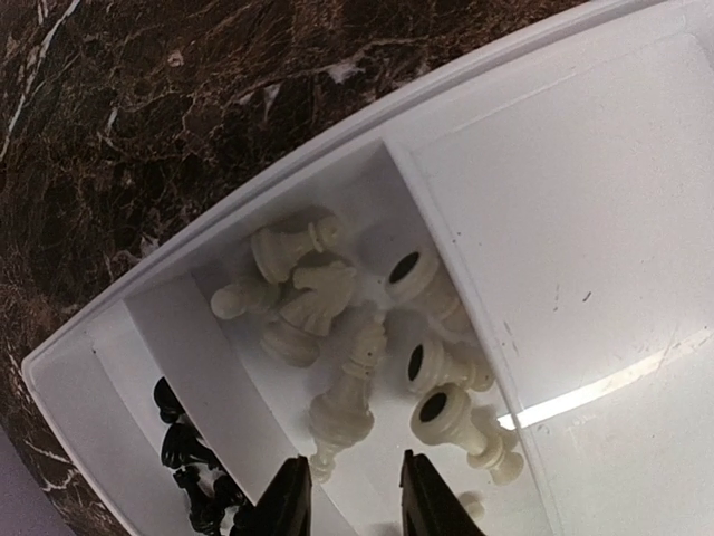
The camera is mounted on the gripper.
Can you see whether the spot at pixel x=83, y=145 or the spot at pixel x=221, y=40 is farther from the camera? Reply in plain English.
The farther one is the spot at pixel x=83, y=145.

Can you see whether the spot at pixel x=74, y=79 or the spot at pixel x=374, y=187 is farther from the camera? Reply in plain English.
The farther one is the spot at pixel x=74, y=79.

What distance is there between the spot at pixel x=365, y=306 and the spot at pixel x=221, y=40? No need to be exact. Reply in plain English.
The distance is about 96mm.

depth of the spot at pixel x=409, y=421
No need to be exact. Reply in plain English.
Maybe 114mm.

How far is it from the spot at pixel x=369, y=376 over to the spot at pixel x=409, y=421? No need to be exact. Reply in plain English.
Close to 21mm.

